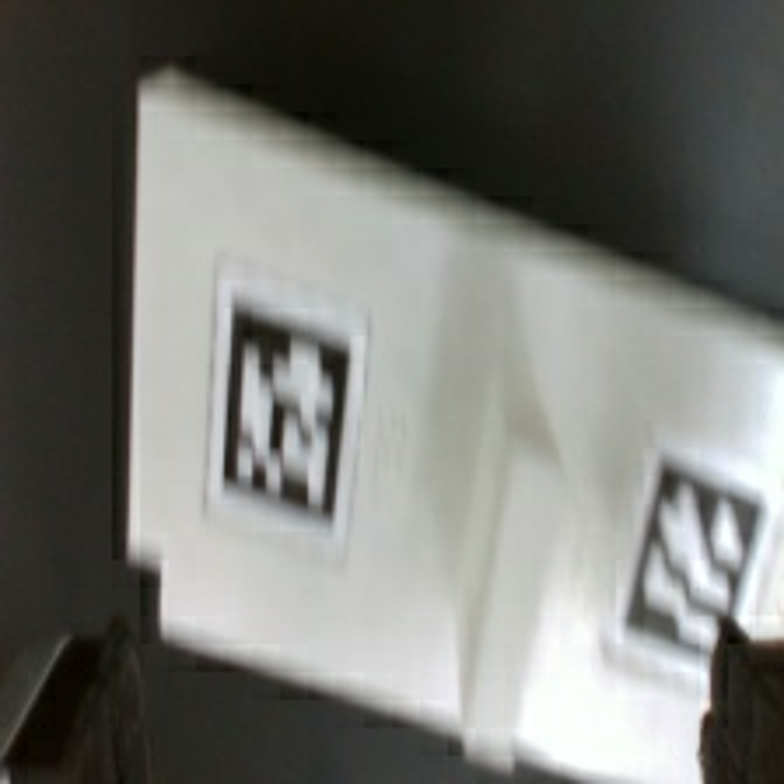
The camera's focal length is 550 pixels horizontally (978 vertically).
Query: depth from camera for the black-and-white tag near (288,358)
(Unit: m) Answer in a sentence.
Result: Seen from the camera, the black-and-white tag near (288,358) lies at a depth of 0.092m.
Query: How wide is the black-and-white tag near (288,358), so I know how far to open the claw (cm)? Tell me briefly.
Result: The black-and-white tag near (288,358) is roughly 2.4cm across.
